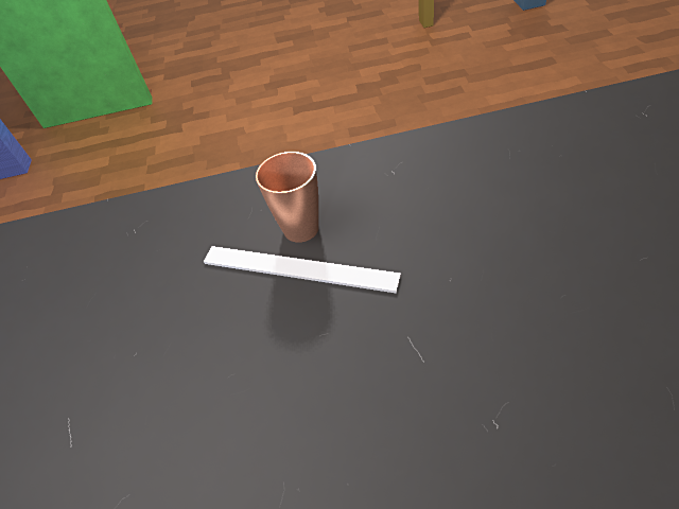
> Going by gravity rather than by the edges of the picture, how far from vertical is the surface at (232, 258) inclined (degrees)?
90
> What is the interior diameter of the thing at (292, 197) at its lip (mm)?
50
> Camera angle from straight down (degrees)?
40
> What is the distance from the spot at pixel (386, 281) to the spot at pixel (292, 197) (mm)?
109
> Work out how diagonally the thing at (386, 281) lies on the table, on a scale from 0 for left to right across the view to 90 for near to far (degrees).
16
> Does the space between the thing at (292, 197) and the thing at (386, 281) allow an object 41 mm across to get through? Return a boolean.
False
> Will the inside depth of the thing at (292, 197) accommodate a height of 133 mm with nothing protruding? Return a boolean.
False
